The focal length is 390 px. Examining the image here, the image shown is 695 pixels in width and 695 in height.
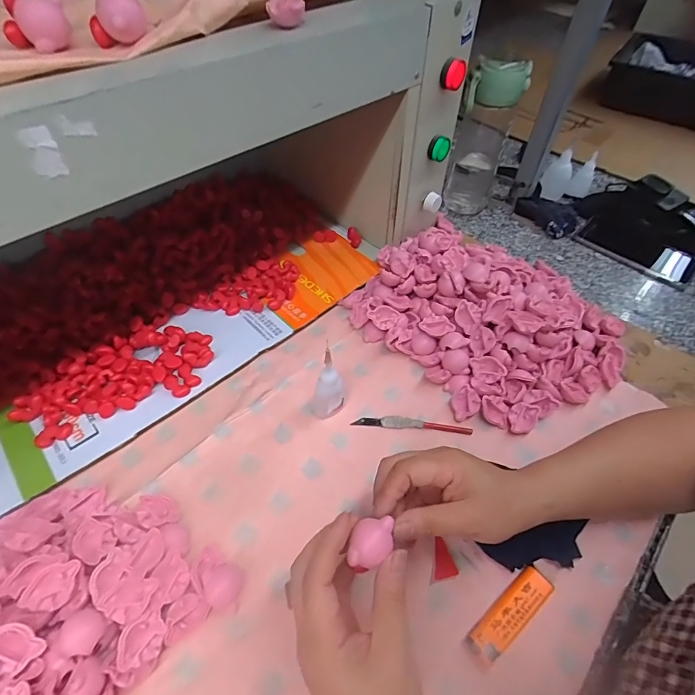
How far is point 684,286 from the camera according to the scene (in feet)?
1.74

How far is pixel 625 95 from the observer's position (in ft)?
2.38

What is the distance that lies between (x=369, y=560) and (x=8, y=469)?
0.33 meters

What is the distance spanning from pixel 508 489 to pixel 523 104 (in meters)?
0.93

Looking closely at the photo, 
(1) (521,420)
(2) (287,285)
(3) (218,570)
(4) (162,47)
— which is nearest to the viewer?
(4) (162,47)

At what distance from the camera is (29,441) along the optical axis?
1.196 feet

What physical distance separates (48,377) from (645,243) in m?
0.77

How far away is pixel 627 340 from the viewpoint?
0.47m

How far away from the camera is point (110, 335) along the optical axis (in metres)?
0.42

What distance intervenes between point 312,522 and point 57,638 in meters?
0.18

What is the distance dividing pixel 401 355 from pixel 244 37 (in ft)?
1.04

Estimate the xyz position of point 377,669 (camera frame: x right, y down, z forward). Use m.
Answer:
(0.016, 0.172, 0.211)

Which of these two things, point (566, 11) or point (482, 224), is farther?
point (566, 11)

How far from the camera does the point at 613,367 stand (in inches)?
16.61

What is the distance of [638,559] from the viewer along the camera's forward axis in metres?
0.33

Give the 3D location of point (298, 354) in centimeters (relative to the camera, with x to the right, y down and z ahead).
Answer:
(-5.6, 0.8, 45.7)

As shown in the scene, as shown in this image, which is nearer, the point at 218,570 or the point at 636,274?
the point at 218,570

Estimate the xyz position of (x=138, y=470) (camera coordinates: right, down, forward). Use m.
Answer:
(-0.195, 0.114, 0.367)

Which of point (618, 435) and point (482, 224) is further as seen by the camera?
point (482, 224)

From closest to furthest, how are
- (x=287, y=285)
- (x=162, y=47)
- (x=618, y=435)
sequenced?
(x=162, y=47) < (x=618, y=435) < (x=287, y=285)

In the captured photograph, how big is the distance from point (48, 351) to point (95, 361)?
0.05 m

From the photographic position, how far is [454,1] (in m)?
0.36

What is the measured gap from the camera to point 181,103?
0.26 meters
